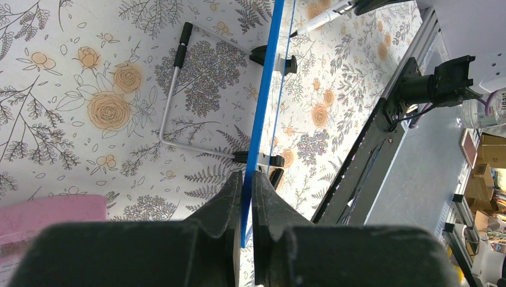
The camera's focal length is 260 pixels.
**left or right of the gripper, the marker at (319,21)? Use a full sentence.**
To line up with the marker at (319,21), the gripper must shift right.

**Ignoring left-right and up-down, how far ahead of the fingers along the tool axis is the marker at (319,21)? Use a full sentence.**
Depth-wise, along the approach, the marker at (319,21) lies in front of the fingers by 5.4in.

